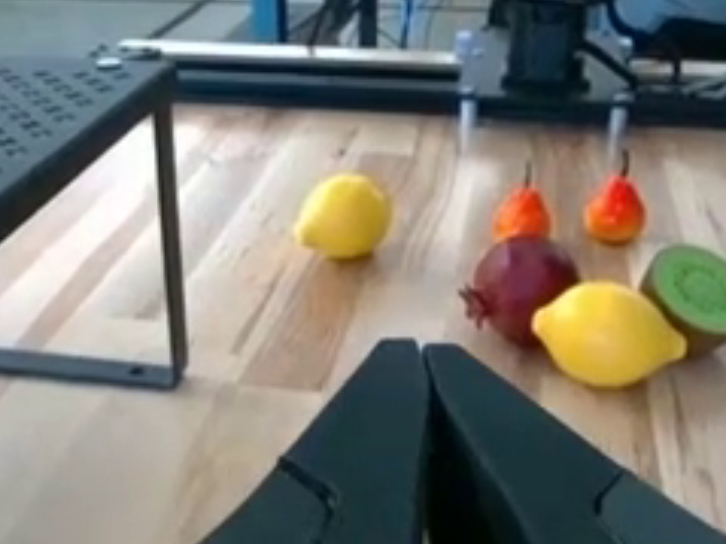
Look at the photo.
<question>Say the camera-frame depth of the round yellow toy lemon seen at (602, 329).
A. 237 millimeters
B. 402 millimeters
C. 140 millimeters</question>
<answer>B.</answer>
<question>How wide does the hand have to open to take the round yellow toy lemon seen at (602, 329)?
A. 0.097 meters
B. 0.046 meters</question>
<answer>B.</answer>
